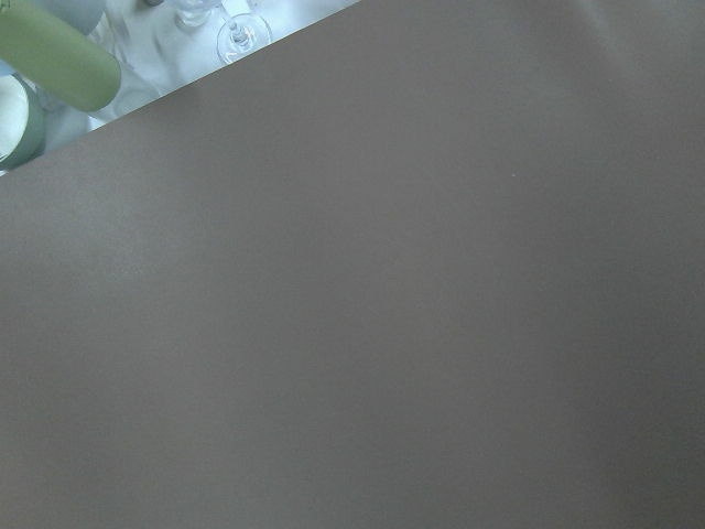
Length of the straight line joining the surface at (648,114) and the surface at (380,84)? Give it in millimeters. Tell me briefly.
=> ~234mm
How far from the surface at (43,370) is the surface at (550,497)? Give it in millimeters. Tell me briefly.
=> Somewhere around 493mm.
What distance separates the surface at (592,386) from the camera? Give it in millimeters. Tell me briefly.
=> Roughly 426mm from the viewpoint.
